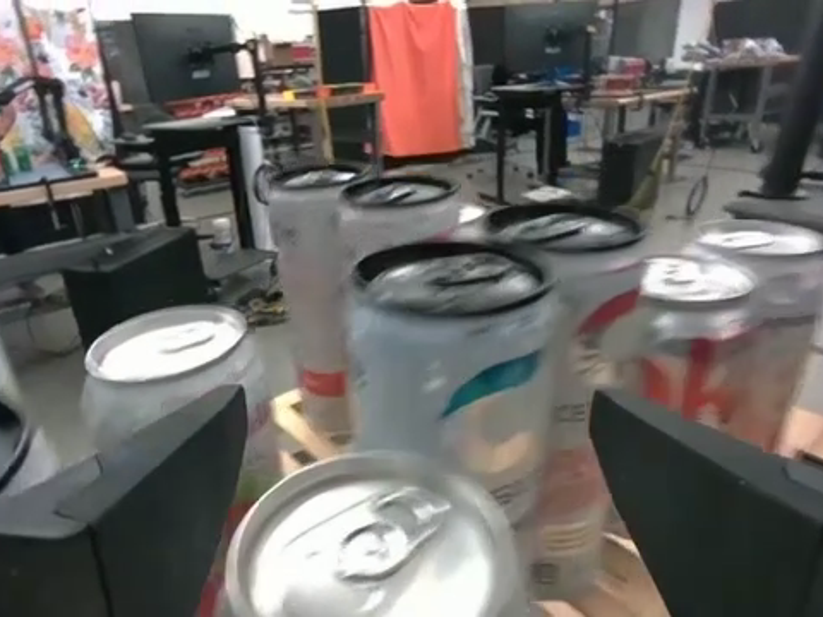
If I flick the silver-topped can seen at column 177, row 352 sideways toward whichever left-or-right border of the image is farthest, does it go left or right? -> right
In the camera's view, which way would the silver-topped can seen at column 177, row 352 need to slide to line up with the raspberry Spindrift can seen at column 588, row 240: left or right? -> right
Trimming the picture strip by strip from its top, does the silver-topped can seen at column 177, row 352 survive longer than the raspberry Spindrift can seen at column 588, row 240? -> yes
